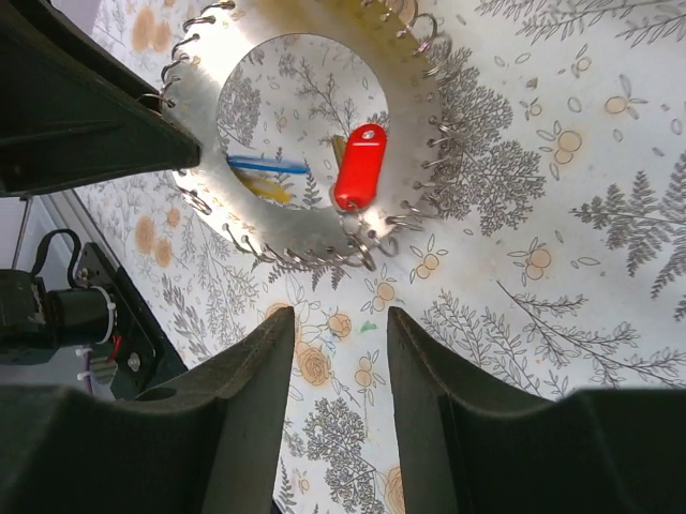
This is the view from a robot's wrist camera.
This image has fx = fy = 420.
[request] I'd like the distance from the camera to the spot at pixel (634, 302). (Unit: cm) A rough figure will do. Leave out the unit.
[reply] 19
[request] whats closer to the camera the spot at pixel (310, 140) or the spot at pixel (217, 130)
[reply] spot at pixel (217, 130)
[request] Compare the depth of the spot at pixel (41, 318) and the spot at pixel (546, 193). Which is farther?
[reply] spot at pixel (41, 318)
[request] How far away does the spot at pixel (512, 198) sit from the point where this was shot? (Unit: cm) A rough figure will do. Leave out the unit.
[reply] 22
